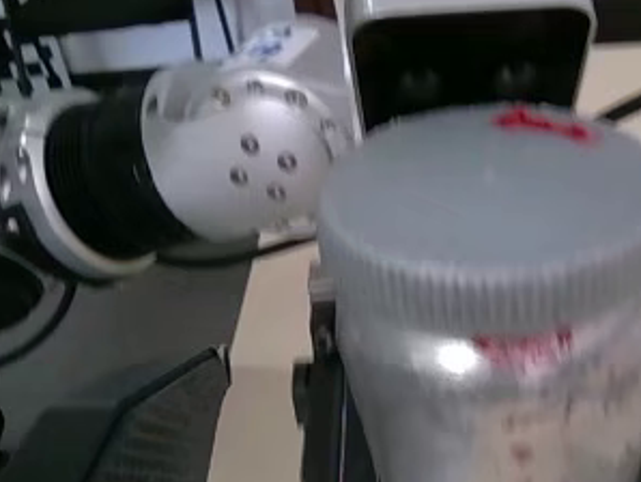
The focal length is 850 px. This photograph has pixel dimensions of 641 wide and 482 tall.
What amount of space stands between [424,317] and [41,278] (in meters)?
0.249

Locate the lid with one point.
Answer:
(489, 205)

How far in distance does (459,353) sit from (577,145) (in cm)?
3.9

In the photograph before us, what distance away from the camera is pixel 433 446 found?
102mm

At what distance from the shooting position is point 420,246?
9.4cm

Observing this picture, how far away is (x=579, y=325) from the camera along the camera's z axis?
0.092 m

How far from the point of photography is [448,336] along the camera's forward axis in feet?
0.304

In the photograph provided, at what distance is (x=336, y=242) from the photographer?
0.100 m

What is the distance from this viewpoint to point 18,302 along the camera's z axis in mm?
314

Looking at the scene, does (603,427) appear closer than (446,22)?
Yes

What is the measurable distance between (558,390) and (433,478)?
21 mm

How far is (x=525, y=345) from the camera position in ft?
0.300

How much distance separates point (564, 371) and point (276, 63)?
0.181m

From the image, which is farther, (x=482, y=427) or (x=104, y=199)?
(x=104, y=199)

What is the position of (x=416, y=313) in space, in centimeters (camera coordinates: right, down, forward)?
(1.1, 0.8, 9.3)

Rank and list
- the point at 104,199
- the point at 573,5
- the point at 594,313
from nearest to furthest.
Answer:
1. the point at 594,313
2. the point at 573,5
3. the point at 104,199

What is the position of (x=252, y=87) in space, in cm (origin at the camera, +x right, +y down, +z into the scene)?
(-1.9, -4.4, 25.6)

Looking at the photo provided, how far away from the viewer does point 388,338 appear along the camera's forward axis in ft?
0.322
